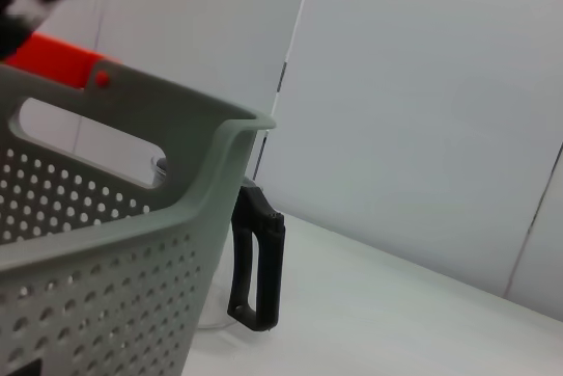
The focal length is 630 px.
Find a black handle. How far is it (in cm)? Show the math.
Pixel: (254, 217)
Edges: (254, 330), (260, 189)
Span in the image = √((260 − 254)² + (330 − 189)²) = 141 px
Actual span ≈ 10.9 cm
Distance = focal length × actual span ÷ span in the image = 630 × 10.9 ÷ 141 = 48.7 cm
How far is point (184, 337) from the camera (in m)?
0.31
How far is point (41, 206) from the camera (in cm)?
39.1
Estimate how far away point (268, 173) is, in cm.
94.5
